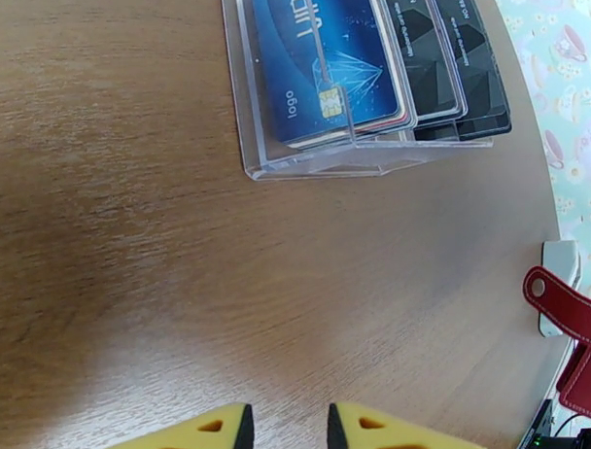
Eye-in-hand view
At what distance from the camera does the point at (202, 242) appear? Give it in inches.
It's 5.9 inches away.

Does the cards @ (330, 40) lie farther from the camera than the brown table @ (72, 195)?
yes

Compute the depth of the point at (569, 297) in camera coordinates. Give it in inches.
That's 6.0 inches.

